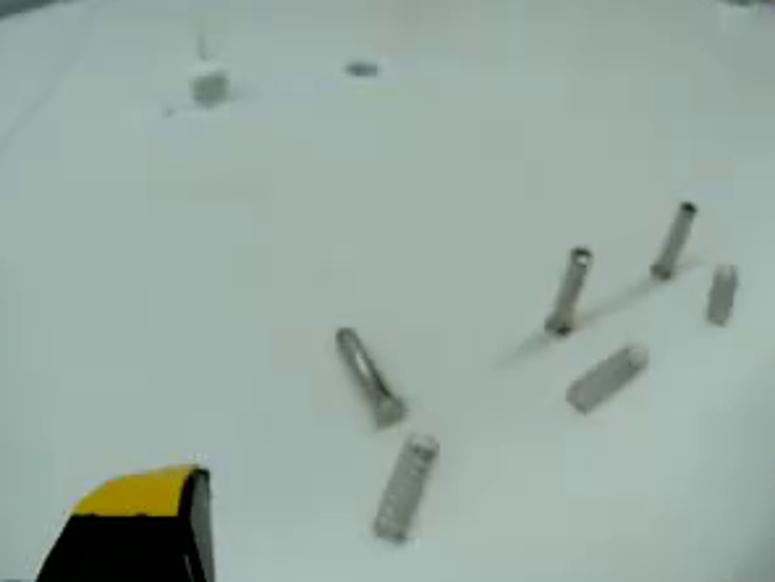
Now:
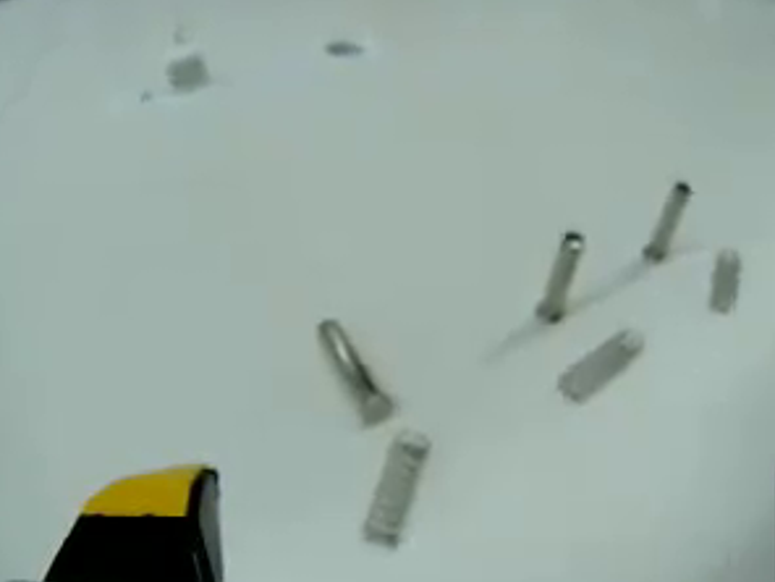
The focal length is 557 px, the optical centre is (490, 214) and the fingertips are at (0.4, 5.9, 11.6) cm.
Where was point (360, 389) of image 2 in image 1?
[374, 393]
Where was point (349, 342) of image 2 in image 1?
[365, 349]
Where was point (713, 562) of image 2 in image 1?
[720, 571]
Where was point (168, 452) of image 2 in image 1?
[169, 455]
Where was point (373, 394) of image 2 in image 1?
[386, 398]
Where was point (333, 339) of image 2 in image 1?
[350, 347]
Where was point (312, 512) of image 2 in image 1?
[320, 512]
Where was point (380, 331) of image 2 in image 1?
[390, 336]
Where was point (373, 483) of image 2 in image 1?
[382, 483]
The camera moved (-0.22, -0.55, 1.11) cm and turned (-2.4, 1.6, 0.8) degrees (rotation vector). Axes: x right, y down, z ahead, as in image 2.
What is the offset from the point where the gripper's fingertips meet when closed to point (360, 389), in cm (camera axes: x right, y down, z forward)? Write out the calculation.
In image 1: (374, 393)
Lens distortion: small
Without the rotation = (374, 393) rotated by (2.4, -1.6, -0.8) degrees = (362, 370)
Disparity in y = 370 - 389 = -19 px
Pixels from centre = 370 - 214 = 156 px
Depth = (focal length · move down - pixels from centre · move ahead) / disparity = (557 · (-0.55) - 156 · 1.11) / (-19) = (-306.35 - 173.16) / (-19) = -479.51 / (-19) = 25.2 cm
Right of the camera ≈ -6.3 cm
Down from the camera ≈ 8.4 cm
Offset = (right, down, depth) - fingertips = (-6.3, 8.4, 25.2) - (0.4, 5.9, 11.6) = (-6.7, 2.5, 13.6) cm
Between the fingers? no
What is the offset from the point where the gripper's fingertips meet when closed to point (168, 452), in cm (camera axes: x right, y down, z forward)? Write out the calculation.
In image 1: (169, 455)
Lens distortion: too large to triangulate
Depth ≈ 21.0 cm
Right of the camera ≈ -14.9 cm
Down from the camera ≈ 11.0 cm
Offset = (right, down, depth) - fingertips = (-14.9, 11.0, 21.0) - (0.4, 5.9, 11.6) = (-15.3, 5.1, 9.4) cm
Between the fingers? no
